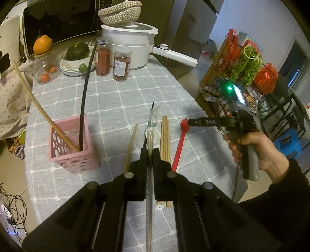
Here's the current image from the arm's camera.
Please determine whether point (234, 39) is closer to the camera than the pink basket at pixel (73, 154). Answer yes or no. Answer: no
Give me the depth of point (66, 164). Tell me briefly. Answer: The z-distance from the camera to point (66, 164) is 15.8 centimetres.
Estimate the real-world distance between the pink basket at pixel (73, 154) and point (132, 149). Answer in a sentence. Answer: The vector from the pink basket at pixel (73, 154) to point (132, 149) has a length of 14.8 centimetres.
Is the separation between point (198, 190) and the camera under 3 centimetres? Answer yes or no. Answer: no
Looking at this photo, what's the depth of point (132, 149)? Tell me briefly. Answer: The depth of point (132, 149) is 27.0 centimetres.
Could you check which is nearer to the camera, point (90, 79) or point (163, 157)? Answer in a sentence. Answer: Of point (90, 79) and point (163, 157), the camera is closer to point (163, 157).
depth from camera for point (147, 34)
Tell me briefly. Answer: Point (147, 34) has a depth from the camera of 33.7 centimetres.
